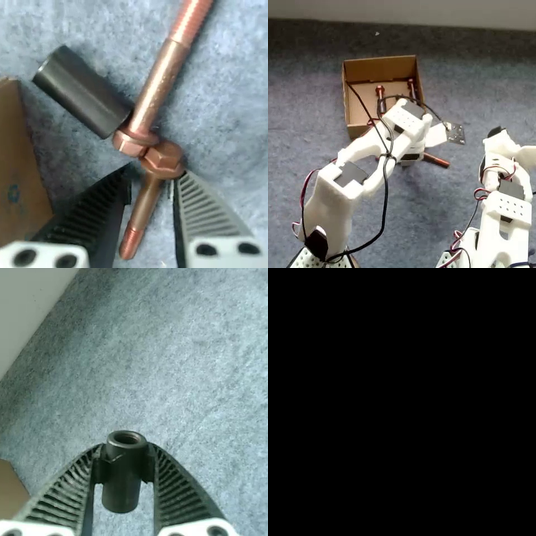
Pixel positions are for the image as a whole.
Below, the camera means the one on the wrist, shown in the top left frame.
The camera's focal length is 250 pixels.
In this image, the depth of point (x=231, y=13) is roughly 90mm.
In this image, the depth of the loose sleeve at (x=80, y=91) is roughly 91mm.
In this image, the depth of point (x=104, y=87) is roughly 95mm.
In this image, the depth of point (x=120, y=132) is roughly 98mm.
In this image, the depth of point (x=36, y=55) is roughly 100mm.
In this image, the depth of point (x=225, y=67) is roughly 99mm.
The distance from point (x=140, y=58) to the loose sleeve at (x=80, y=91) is 27mm.
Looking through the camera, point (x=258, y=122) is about 108mm away.
